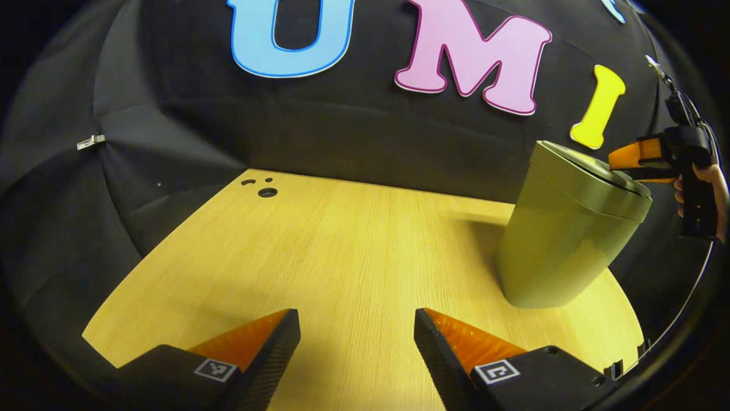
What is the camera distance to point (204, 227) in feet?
1.545

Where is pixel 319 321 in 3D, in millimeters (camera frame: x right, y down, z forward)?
(-66, 192, 320)

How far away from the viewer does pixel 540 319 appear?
317mm

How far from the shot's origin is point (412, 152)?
0.605 m

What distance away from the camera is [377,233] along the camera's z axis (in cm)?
53.2

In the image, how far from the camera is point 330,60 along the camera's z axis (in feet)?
1.486

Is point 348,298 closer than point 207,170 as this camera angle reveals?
Yes

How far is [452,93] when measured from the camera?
48.5cm

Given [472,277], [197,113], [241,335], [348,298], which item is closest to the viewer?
[241,335]

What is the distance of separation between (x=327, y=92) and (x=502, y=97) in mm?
410

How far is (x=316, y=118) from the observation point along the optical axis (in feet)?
1.834

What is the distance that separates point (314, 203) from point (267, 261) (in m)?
0.232

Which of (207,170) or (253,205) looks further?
(207,170)

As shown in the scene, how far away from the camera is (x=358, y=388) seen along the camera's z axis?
0.226 meters

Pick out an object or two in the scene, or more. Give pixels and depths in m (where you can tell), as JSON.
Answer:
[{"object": "bare wooden table", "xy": [329, 244], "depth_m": 0.482}, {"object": "lid", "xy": [587, 170]}, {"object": "olive-green garbage bin", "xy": [560, 244], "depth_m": 0.270}]

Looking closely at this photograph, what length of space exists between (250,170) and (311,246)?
42.7 cm

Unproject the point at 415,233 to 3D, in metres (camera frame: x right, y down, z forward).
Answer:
(0.113, 0.070, 0.542)

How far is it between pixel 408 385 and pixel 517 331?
0.213 m
